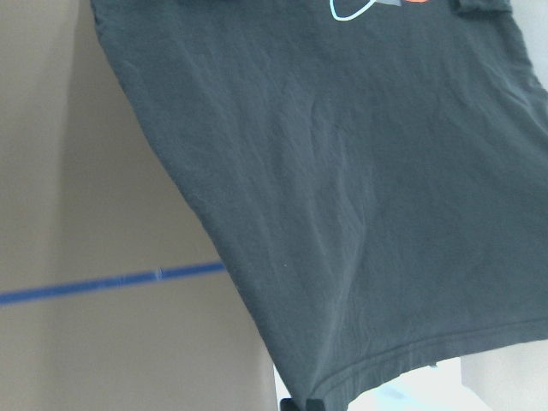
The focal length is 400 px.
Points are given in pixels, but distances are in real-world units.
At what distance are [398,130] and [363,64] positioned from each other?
8.1 centimetres

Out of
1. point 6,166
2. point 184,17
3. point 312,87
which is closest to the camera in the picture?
point 6,166

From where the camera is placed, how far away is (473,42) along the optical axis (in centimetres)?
51.8

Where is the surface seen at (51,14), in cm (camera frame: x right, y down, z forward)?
(-18.9, -16.3, 33.5)

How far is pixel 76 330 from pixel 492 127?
19.36 inches

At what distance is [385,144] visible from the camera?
1.368 ft

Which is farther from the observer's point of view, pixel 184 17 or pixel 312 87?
pixel 312 87

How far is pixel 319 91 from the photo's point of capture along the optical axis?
392 millimetres

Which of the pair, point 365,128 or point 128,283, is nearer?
point 128,283

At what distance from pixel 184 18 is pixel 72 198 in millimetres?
184

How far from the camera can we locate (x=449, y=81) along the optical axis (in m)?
0.476

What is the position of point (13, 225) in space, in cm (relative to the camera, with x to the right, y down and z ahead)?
(-21.6, 1.5, 32.8)

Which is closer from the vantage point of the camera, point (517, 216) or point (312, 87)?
point (312, 87)

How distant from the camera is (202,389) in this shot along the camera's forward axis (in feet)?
1.194

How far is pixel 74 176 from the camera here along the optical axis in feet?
1.128

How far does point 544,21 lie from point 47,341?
0.814 m

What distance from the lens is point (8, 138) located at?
0.325 meters

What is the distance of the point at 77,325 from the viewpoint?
333mm

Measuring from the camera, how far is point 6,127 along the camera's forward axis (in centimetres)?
32.4

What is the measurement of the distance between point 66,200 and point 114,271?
0.239 feet

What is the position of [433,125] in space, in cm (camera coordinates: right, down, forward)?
(17.9, -9.3, 44.9)

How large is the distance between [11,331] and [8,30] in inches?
9.63

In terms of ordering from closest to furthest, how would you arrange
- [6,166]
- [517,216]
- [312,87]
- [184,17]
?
[6,166], [184,17], [312,87], [517,216]
